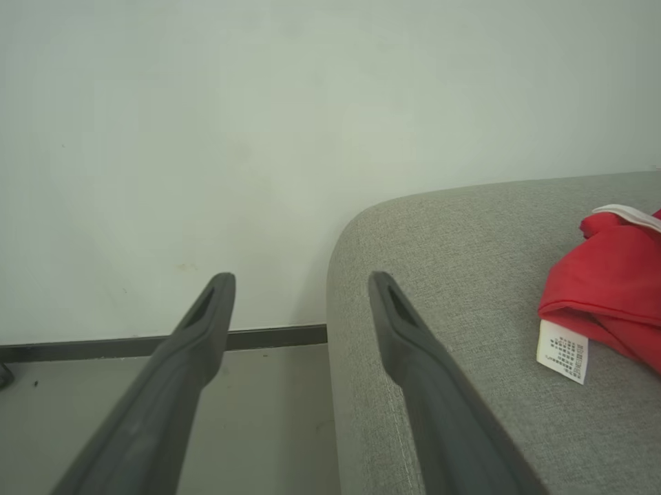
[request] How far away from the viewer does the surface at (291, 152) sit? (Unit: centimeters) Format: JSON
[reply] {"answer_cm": 46.3}
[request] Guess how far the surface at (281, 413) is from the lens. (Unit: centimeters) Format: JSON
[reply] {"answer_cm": 55.0}
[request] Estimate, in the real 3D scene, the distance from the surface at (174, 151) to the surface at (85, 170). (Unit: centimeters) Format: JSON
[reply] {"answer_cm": 13.7}
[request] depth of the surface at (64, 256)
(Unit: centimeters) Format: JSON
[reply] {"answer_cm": 53.7}
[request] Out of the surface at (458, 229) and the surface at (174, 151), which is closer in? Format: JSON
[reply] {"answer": "surface at (458, 229)"}
